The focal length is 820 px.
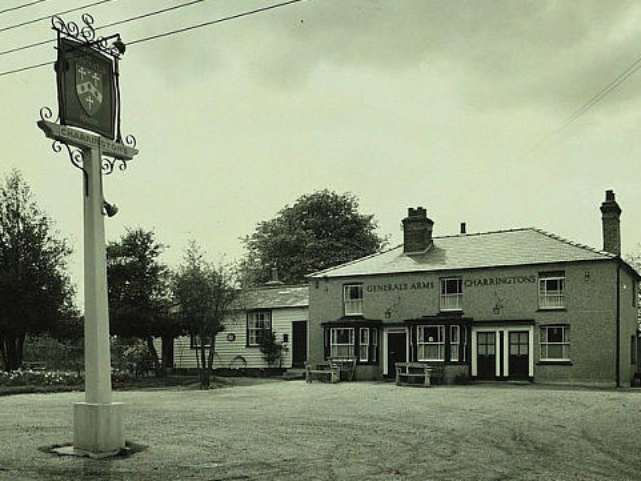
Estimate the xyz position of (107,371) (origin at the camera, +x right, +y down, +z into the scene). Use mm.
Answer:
(-3203, 1963, 12208)

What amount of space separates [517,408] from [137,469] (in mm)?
11746

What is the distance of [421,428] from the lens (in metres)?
15.3

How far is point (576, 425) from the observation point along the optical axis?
16.1 m

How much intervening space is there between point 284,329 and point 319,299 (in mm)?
3735

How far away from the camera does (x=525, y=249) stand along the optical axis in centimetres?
3462

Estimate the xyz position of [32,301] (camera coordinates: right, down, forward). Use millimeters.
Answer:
(-12916, 2750, 36400)

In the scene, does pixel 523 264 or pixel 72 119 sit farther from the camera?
pixel 523 264

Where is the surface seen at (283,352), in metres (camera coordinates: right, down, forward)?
(-1.87, 5.60, 40.97)

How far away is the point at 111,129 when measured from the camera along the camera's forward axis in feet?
42.4

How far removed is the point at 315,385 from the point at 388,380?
520 centimetres

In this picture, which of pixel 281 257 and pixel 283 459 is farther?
pixel 281 257

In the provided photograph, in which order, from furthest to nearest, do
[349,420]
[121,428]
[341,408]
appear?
[341,408]
[349,420]
[121,428]

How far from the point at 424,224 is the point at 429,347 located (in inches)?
233

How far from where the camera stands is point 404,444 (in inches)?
515

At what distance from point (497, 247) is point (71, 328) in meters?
20.0

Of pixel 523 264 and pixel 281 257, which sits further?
pixel 281 257

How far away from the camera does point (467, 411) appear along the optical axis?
19033 mm

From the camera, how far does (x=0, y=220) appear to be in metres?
37.3

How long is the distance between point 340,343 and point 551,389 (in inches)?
451

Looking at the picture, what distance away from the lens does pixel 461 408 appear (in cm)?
1978

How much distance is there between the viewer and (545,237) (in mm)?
35325

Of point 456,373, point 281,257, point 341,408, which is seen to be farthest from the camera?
point 281,257
